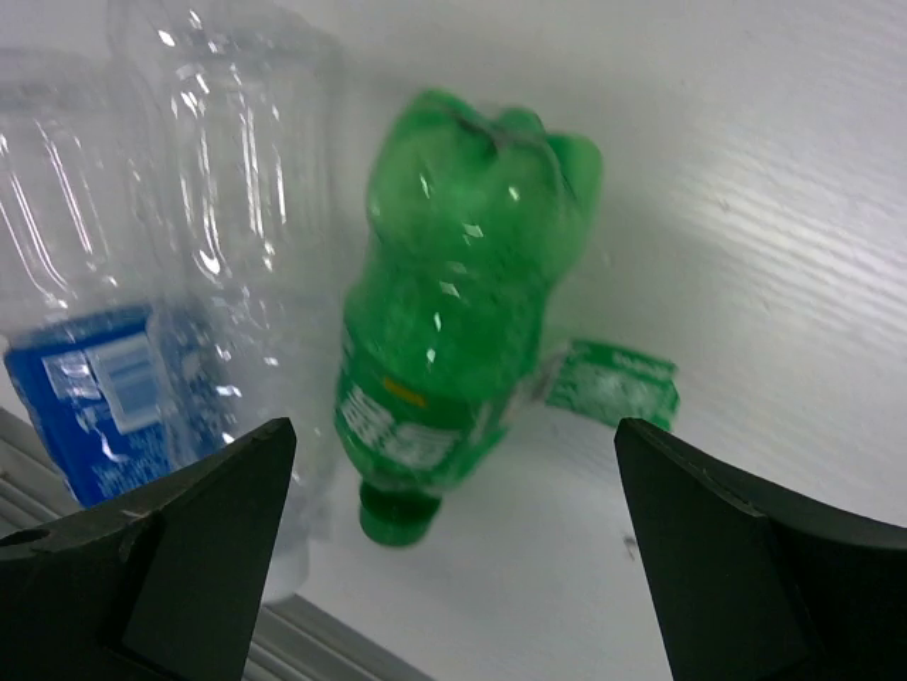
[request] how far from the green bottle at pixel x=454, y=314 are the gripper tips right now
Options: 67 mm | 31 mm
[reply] 31 mm
